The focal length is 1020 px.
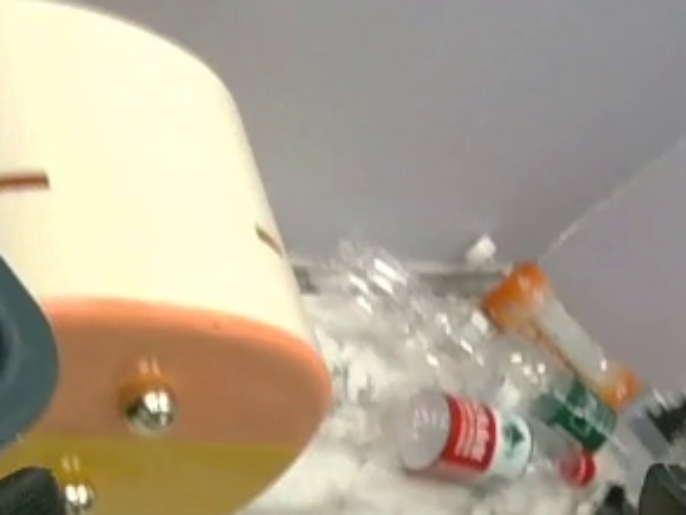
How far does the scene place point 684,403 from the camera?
0.498m

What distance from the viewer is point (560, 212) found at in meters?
1.043

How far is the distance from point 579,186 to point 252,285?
655 mm

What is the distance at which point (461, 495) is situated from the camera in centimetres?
81.5

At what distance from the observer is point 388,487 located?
76.8 cm

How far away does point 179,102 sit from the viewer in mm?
465

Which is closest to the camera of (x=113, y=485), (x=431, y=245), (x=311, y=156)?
(x=113, y=485)

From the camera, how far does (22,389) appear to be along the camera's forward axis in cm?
20.5

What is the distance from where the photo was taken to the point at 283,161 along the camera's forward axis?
2.443 feet

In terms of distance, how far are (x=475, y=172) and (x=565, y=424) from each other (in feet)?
0.776

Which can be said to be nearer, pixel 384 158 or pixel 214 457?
pixel 214 457

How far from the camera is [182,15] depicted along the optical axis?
1.918 ft

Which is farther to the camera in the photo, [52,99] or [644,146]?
[644,146]

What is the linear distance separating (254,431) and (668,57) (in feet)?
1.843

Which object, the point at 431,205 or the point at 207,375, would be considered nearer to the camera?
the point at 207,375

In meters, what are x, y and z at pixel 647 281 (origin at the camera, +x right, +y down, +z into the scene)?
(0.312, 0.025, 1.028)

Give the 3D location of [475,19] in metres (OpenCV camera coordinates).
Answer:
(0.090, -0.157, 0.698)

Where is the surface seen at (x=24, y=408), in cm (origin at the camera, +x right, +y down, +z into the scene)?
(-6.3, 3.0, 20.3)

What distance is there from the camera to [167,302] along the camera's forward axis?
0.377m

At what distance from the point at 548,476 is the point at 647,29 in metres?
0.392

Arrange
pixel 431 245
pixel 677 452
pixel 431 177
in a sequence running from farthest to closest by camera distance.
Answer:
1. pixel 431 245
2. pixel 431 177
3. pixel 677 452

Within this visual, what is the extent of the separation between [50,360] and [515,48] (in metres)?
0.591

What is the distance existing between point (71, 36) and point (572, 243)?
0.744m
